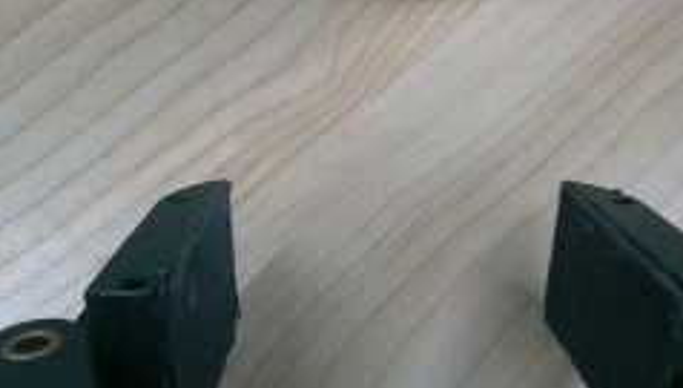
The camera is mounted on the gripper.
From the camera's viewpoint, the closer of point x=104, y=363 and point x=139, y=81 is point x=104, y=363.
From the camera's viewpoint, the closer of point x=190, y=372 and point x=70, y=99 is point x=190, y=372.
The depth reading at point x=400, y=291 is 0.108 metres.
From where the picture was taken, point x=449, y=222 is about 0.115 metres away.
